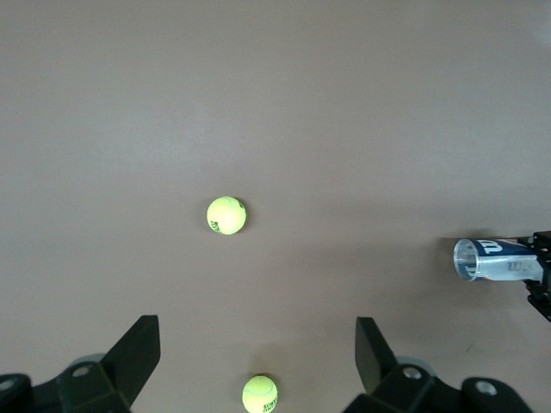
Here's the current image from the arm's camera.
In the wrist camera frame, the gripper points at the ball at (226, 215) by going up.
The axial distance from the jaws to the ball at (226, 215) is 41.8 cm.
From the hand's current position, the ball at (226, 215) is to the left.
